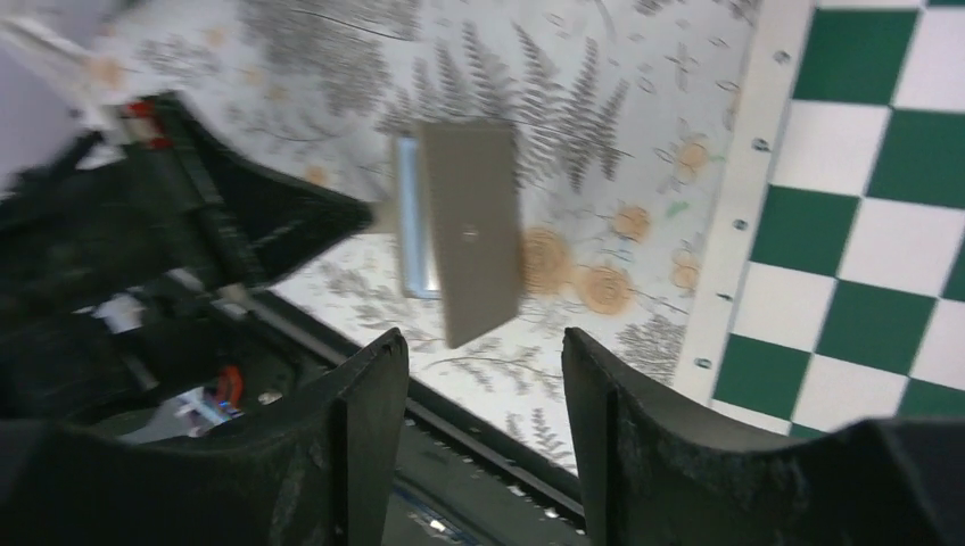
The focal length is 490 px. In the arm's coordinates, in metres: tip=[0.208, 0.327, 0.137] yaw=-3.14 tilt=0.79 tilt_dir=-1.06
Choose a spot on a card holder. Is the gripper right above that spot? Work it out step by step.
Card holder: pixel (453, 159)
Where the gripper would land: (597, 265)
Gap right in the image ~ -0.065 m
Gap up in the image ~ 0.056 m
Image right, in the arm's axes = (cos(yaw), sin(yaw)) = (cos(-3.14), sin(-3.14)) = (-1.000, -0.002)
Image up, in the arm's axes = (-sin(yaw), cos(yaw)) = (0.002, -1.000)
Move = gap right * image right + gap up * image up = -0.065 * (-1.000, -0.002) + 0.056 * (0.002, -1.000) = (0.065, -0.056) m
Goal = tip + move = (0.208, 0.327) + (0.065, -0.056) = (0.273, 0.271) m
Distance to move = sqrt(0.065**2 + (-0.056)**2) = 0.086 m
Lined up (within 0.02 m)? 0.086 >= 0.02, so no
